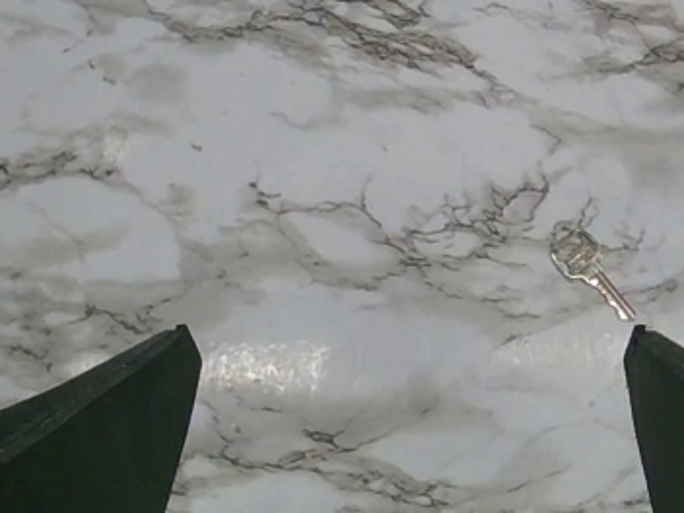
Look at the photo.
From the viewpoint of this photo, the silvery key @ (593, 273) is 371 mm away.
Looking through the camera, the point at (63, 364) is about 348 mm away.
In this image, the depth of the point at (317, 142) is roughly 384 mm.
